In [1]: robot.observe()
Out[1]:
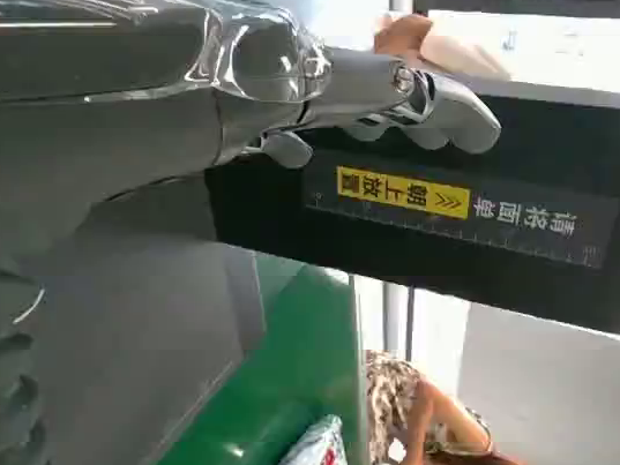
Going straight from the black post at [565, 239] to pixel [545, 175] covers 4.4 cm.
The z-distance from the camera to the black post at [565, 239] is 28.6 cm.
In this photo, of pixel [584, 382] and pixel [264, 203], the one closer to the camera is pixel [264, 203].
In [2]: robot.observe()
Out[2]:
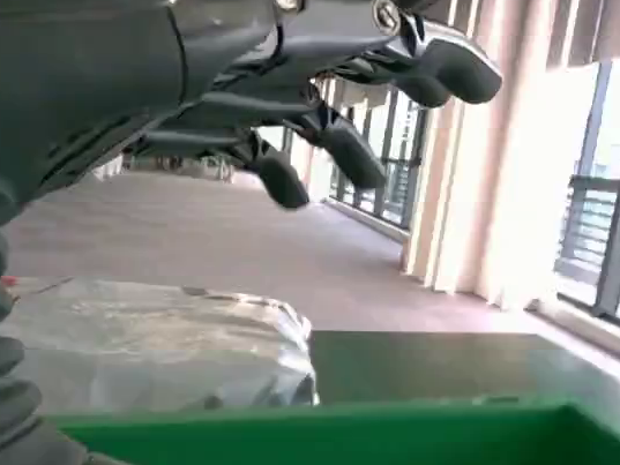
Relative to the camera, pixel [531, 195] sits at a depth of 219.2 cm.
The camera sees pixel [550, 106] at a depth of 216.7 cm.
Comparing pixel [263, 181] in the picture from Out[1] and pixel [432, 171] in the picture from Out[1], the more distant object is pixel [263, 181] in the picture from Out[1].
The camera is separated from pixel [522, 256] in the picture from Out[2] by 219.6 cm.
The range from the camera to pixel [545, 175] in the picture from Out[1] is 27.4 cm.
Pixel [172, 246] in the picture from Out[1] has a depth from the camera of 39.9 cm.
